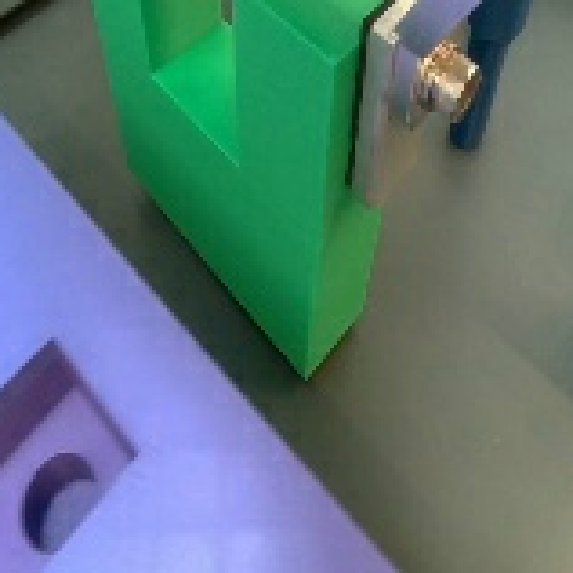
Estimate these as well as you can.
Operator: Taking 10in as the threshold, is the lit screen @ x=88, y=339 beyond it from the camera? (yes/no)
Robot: I can't answer that: there isn't a lit screen in the photo.
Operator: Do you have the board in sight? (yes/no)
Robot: Yes.
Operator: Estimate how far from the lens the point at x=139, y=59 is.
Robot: 7.0in.
